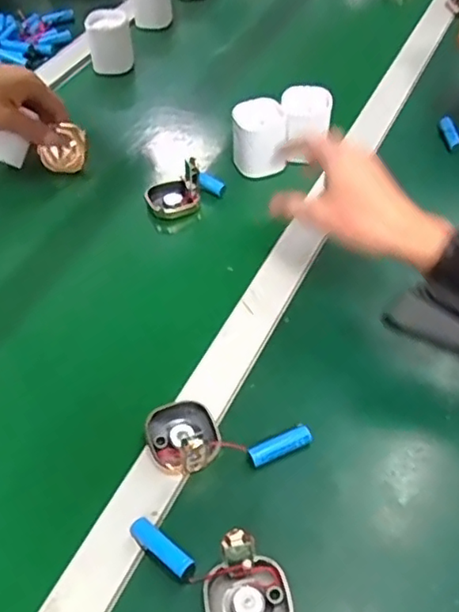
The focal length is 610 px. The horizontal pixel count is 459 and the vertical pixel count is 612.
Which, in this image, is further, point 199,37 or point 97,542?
point 199,37

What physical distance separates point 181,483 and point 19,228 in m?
0.401

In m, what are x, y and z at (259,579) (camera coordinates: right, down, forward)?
(0.020, 0.181, 0.397)

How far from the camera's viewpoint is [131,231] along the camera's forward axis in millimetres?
678

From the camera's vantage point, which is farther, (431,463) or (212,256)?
(212,256)

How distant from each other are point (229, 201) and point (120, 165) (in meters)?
0.159

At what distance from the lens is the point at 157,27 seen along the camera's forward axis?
0.967 meters

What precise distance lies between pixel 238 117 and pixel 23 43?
1.360 feet

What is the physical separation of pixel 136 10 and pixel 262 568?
2.809 feet

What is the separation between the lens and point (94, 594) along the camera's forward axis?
0.399m

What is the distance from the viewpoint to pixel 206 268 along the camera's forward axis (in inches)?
24.45

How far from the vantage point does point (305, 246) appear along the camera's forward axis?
0.582 m

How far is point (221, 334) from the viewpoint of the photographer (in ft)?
1.800

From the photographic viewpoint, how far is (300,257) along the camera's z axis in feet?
1.917

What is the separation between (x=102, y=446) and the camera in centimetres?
51.2

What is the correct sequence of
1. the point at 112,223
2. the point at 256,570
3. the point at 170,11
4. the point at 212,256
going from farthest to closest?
the point at 170,11 > the point at 112,223 > the point at 212,256 > the point at 256,570

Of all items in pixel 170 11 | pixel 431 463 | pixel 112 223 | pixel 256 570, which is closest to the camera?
pixel 256 570

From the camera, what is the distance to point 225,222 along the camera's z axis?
66.5 centimetres

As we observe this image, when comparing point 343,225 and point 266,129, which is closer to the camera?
point 343,225

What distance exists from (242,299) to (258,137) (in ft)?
0.693

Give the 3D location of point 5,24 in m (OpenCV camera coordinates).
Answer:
(-0.342, -0.428, 0.936)

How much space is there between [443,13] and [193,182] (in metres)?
0.557

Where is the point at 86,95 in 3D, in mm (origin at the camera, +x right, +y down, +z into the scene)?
(-200, -293, 858)
